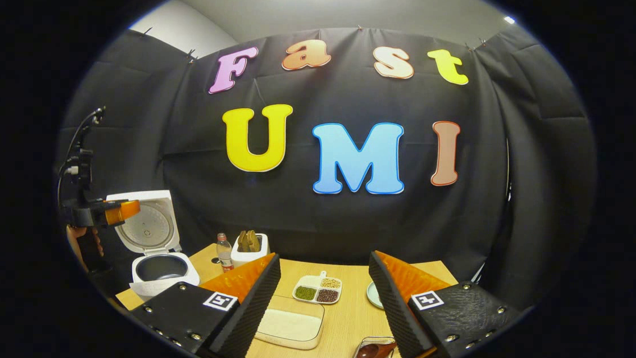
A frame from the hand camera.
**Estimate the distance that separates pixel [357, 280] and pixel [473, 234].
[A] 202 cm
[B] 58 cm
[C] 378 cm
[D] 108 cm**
B

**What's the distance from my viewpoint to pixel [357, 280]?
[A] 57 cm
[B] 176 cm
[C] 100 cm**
A

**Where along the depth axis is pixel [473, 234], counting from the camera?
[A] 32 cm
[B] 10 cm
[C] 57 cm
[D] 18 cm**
C

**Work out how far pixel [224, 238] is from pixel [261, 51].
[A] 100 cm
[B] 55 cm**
A

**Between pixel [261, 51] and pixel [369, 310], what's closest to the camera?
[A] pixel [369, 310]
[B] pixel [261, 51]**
A

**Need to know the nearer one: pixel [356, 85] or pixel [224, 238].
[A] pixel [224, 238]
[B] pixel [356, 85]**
A

